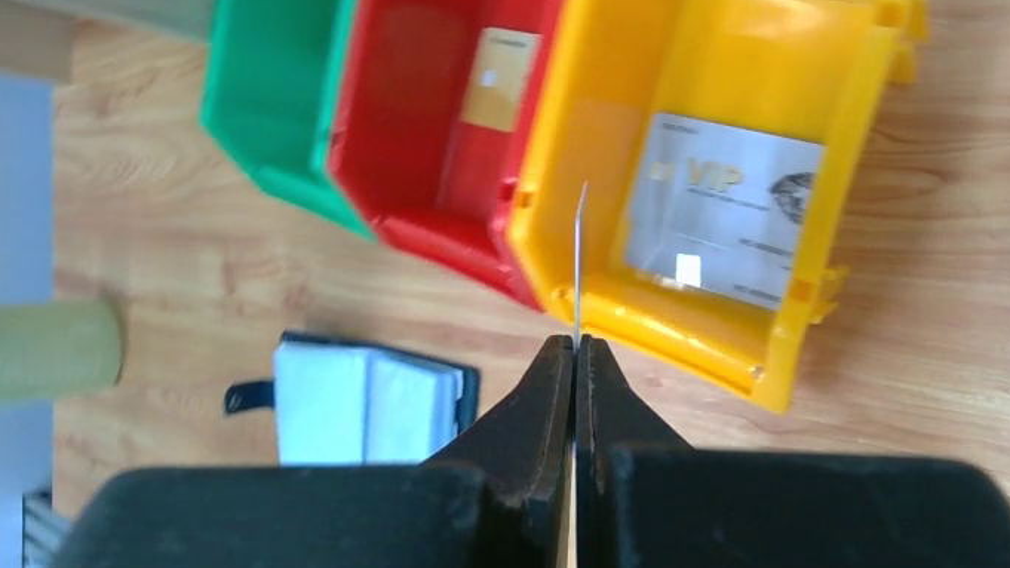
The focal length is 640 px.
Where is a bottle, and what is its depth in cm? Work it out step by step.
Pixel: (31, 350)
Edge pixels: (31, 305), (38, 396)
Size in pixels = √((38 - 31)² + (396 - 305)²) = 91 px
Physical size ≈ 8.0 cm
Distance = focal length · physical size / size in pixels = 640 · 8.0 / 91 = 56.3 cm
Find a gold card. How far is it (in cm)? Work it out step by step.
Pixel: (507, 46)
Edge pixels: (487, 126), (511, 31)
Size in pixels = √((511 - 487)² + (126 - 31)²) = 98 px
Physical size ≈ 5.3 cm
Distance = focal length · physical size / size in pixels = 640 · 5.3 / 98 = 34.6 cm
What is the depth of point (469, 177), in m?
0.366
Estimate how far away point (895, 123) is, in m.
0.258
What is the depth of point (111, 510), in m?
0.033
